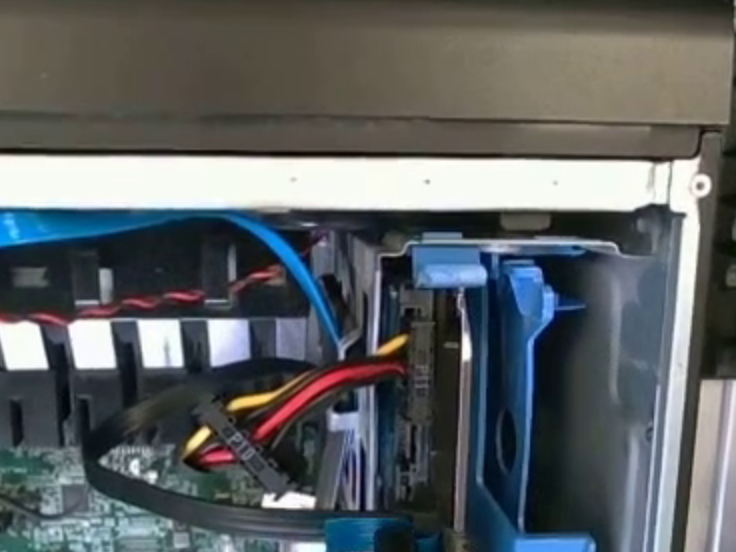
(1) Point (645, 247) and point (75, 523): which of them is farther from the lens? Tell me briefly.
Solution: It would be point (75, 523).
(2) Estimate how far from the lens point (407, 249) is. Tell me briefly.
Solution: Approximately 0.188 meters.
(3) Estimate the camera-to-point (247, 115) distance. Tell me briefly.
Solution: The depth is 0.163 meters.
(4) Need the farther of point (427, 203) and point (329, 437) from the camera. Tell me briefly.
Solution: Probably point (329, 437).
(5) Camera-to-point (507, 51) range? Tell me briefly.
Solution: That's 0.168 meters.
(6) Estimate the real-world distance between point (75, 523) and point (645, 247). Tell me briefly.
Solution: Close to 0.258 meters.
